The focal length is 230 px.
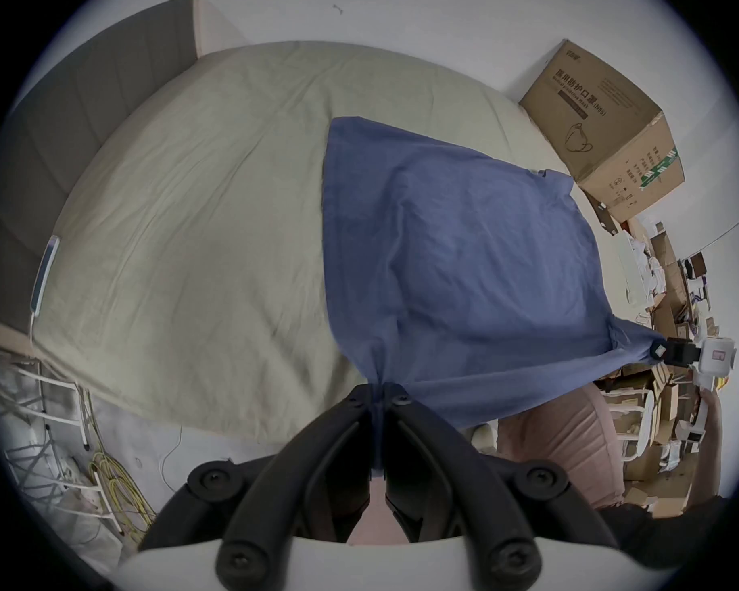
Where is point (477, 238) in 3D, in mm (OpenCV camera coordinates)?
(147, -79, 287)

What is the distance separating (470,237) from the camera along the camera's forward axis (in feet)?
0.932

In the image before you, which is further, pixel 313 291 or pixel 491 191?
pixel 491 191

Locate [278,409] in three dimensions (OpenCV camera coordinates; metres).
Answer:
(-0.089, 0.110, 0.193)

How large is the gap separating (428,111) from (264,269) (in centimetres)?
48.2

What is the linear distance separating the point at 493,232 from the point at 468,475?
32.9 centimetres

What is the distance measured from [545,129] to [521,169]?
63.7cm

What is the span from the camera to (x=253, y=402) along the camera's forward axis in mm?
190

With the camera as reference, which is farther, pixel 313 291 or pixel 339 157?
pixel 339 157

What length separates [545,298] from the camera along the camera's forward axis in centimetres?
29.1

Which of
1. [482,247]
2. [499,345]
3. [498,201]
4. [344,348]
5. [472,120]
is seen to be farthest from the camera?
[472,120]

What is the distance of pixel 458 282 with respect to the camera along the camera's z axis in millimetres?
261

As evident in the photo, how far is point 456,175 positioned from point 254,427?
1.398 feet

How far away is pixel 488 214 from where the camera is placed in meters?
0.306

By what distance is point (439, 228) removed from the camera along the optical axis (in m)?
0.276

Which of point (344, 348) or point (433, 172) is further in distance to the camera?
point (433, 172)

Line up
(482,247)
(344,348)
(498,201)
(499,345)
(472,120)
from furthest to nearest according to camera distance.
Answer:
(472,120), (498,201), (482,247), (499,345), (344,348)

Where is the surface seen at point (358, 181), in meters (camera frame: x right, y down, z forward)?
(-0.016, -0.148, 0.276)

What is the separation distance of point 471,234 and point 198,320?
0.349 meters

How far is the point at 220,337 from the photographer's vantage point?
0.199m

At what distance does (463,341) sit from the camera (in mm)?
244

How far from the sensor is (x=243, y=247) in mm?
227

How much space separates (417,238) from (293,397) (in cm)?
22.2
